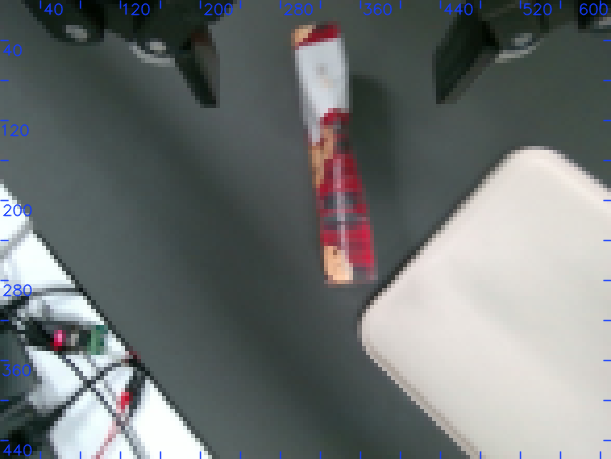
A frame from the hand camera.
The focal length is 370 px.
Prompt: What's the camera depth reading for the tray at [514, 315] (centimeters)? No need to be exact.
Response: Around 36 centimeters

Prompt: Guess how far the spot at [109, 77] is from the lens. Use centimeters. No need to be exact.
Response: Around 47 centimeters

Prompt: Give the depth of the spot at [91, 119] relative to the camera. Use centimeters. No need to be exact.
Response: Around 46 centimeters

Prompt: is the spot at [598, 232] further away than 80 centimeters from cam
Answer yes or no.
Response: No

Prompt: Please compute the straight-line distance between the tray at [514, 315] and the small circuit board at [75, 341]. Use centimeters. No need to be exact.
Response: Around 47 centimeters

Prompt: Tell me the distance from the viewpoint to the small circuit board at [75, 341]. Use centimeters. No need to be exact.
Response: Around 42 centimeters

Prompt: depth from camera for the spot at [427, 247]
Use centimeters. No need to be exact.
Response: Around 38 centimeters

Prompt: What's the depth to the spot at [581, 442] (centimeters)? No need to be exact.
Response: Around 34 centimeters

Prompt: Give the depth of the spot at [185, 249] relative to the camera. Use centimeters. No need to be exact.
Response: Around 42 centimeters

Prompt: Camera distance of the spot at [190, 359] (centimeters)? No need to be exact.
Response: Around 41 centimeters

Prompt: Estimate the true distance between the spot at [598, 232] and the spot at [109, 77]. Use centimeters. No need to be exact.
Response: Around 58 centimeters

